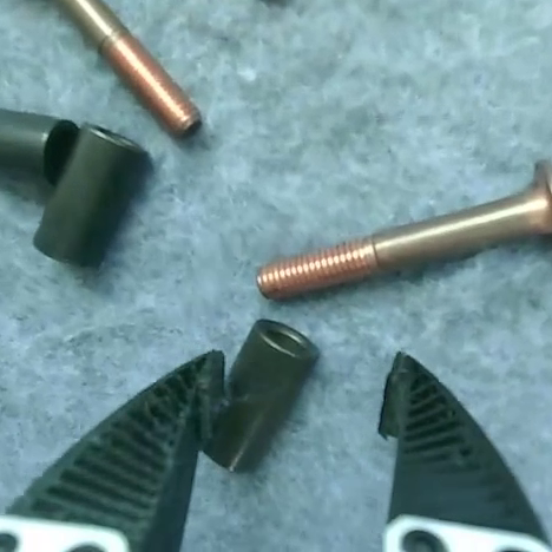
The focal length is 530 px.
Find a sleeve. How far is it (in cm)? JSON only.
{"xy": [257, 393], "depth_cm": 12.3}
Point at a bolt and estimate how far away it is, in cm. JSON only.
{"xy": [426, 236], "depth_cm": 11.6}
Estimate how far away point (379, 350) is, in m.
0.13
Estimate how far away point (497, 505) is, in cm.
8.1
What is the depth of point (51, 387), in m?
0.15
